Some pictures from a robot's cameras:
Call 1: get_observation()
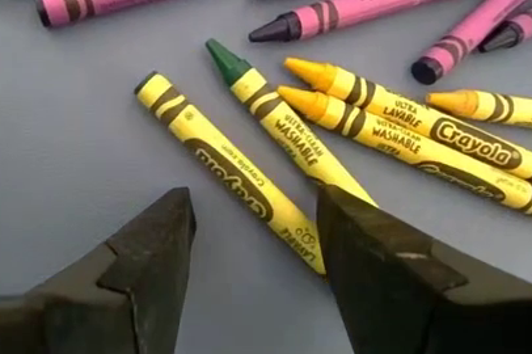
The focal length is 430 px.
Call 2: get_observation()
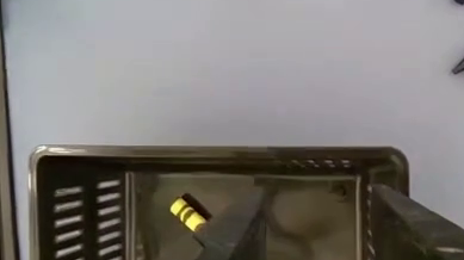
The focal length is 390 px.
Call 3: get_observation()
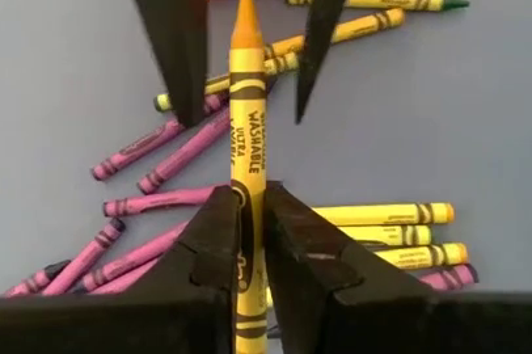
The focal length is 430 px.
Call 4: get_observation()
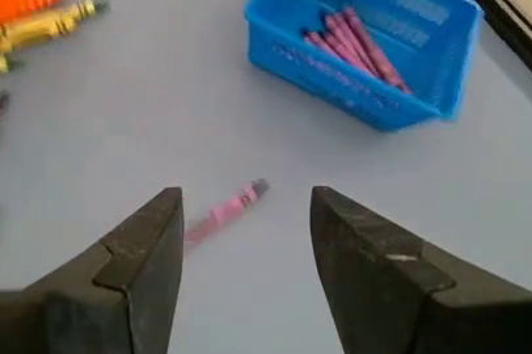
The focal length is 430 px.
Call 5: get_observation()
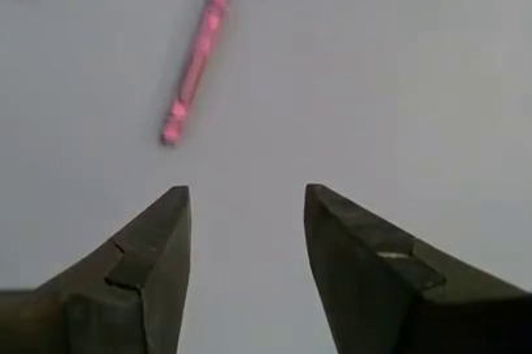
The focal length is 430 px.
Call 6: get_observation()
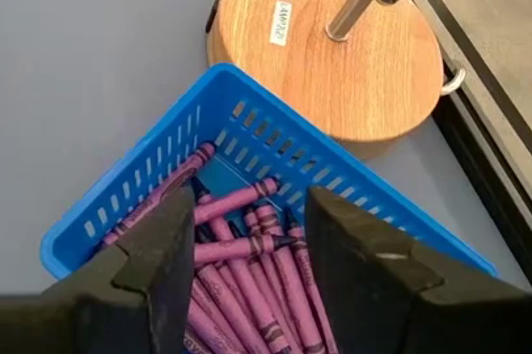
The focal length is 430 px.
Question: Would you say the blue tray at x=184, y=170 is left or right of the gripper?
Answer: left

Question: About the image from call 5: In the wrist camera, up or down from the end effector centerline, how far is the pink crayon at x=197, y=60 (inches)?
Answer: up 0.7

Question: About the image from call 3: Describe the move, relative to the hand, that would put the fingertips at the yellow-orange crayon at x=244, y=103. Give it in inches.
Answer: left 0.1, up 1.1, forward 0.0

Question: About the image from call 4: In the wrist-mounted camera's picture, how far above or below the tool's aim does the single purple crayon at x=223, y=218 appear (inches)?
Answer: down 3.5

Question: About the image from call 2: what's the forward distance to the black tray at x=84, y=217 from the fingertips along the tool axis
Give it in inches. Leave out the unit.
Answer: 2.7

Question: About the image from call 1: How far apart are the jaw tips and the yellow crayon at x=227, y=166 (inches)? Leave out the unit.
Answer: 0.5

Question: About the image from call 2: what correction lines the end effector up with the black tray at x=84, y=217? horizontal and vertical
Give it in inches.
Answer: left 4.2, down 1.9

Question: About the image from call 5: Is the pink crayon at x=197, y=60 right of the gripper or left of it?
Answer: left

